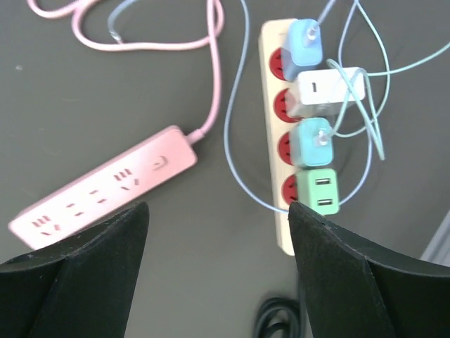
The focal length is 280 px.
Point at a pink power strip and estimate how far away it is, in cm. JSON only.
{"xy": [166, 154], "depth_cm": 28.5}
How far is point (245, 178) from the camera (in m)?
0.316
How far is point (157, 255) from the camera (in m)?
0.316
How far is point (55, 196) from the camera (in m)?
0.282
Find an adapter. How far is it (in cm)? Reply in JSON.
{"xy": [311, 144], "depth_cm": 24.3}
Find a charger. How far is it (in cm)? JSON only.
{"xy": [302, 53], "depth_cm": 24.4}
